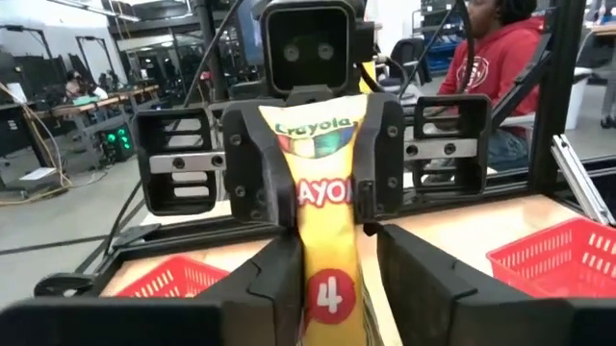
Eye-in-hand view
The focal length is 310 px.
For the yellow Crayola packet @ x=315, y=128, what's the left/right correction for the gripper? Roughly is fine.
Answer:
left: 9 millimeters
Point the gripper at the yellow Crayola packet @ x=315, y=128: going by the camera picture, up or down?
Answer:
up
